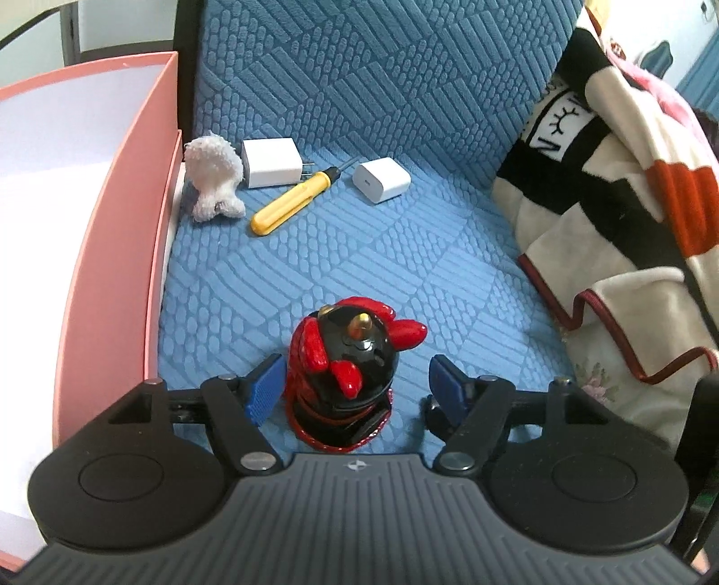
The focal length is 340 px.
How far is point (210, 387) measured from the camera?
93mm

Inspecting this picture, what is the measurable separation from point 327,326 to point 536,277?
27.0cm

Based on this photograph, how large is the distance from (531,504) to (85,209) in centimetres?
34.4

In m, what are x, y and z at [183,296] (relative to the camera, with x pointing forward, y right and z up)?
(0.206, -0.120, -0.007)

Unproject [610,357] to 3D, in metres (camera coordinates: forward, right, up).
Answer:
(0.254, 0.239, -0.069)

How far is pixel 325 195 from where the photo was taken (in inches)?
11.62

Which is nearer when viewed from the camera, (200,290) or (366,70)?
(200,290)

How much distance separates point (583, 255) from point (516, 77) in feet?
0.665

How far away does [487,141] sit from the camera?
1.180ft

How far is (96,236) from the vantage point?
99 mm

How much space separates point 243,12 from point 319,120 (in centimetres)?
13.8

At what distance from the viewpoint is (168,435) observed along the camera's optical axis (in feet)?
0.203

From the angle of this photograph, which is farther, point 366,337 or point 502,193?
point 502,193

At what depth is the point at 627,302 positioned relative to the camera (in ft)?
0.759

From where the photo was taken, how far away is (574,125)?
0.303 m

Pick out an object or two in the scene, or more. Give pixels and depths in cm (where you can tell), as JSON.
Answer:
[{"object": "blue quilted backrest", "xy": [360, 68], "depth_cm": 27.1}, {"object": "yellow screwdriver", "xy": [292, 205], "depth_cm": 26.1}, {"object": "striped blanket", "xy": [620, 189], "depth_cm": 25.0}, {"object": "blue seat cushion", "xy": [360, 252], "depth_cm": 27.0}, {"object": "white plush toy", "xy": [211, 178], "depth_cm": 23.5}, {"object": "pink box", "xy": [117, 234]}]

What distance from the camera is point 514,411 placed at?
89 mm
